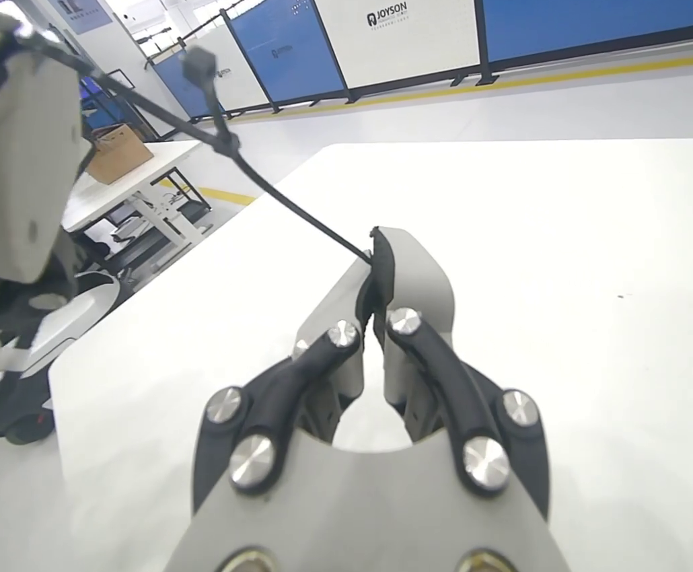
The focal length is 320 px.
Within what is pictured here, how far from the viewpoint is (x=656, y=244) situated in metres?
0.21

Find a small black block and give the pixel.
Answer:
(199, 58)

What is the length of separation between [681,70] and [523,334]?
82.75 inches

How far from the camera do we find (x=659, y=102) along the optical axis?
3.751 ft

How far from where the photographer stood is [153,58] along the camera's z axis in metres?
4.20

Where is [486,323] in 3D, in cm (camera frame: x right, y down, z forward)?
(11.6, 2.9, 23.8)

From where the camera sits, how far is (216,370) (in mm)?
329

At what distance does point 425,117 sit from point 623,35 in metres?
1.16

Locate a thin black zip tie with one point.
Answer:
(295,211)

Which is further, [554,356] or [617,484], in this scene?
[554,356]

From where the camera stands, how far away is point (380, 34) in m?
2.19

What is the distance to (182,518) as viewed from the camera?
0.804 feet

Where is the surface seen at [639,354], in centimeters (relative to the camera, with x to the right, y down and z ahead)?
(19.1, 4.4, 18.0)

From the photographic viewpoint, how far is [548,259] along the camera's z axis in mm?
248

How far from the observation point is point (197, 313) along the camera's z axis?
0.41 meters

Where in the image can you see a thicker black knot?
(224,140)

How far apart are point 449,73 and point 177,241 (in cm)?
223.1

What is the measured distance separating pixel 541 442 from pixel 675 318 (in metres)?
0.21

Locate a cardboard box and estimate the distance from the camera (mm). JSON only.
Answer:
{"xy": [117, 151], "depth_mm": 1396}

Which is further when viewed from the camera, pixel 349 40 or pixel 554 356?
pixel 349 40

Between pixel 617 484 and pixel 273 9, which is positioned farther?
pixel 273 9
